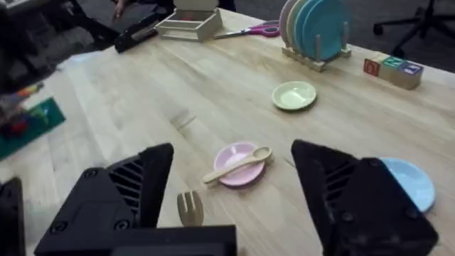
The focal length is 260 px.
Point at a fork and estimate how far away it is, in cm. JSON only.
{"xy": [188, 198], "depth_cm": 26.6}
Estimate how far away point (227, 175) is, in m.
0.384
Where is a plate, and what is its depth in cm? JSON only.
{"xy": [413, 178], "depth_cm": 31.4}
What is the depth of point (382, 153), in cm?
35.6
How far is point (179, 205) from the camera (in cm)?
26.8
